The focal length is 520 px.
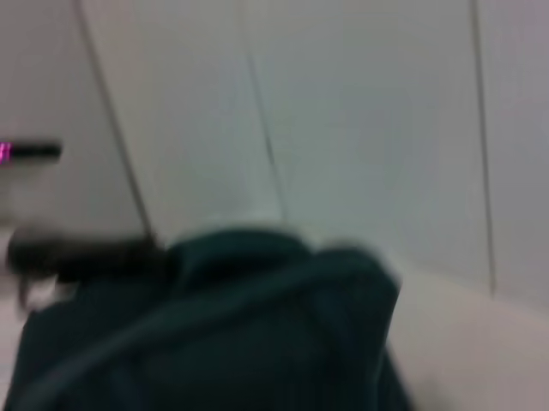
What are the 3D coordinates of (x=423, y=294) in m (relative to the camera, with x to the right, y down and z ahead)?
(0.155, 0.094, 0.562)

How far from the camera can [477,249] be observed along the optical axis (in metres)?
0.528

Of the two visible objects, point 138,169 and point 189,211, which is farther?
point 138,169

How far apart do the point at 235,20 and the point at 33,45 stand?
79.5 cm

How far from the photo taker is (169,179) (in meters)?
1.179

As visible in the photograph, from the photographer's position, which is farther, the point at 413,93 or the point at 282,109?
the point at 282,109

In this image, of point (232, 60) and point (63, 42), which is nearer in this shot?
point (232, 60)

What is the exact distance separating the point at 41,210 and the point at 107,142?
0.813ft

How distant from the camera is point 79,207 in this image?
1.425m

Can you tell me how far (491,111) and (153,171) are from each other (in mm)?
939

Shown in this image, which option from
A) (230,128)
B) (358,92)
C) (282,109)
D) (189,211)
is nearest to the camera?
(358,92)

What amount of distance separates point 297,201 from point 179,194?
467mm

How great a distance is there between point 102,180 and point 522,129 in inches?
47.60

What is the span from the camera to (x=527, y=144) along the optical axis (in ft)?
1.443

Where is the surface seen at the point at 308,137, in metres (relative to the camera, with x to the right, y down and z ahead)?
(0.037, -0.092, 0.677)

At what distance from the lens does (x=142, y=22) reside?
3.109ft

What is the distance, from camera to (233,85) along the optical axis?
0.775 m

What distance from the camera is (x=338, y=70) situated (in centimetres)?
58.5

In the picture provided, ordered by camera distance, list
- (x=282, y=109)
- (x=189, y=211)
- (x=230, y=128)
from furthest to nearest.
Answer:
(x=189, y=211), (x=230, y=128), (x=282, y=109)

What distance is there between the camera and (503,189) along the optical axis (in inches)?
18.68

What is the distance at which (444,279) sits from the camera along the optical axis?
1.902 ft

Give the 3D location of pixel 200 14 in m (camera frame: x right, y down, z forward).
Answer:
(-0.118, -0.287, 0.775)

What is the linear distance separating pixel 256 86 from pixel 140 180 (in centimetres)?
74.0
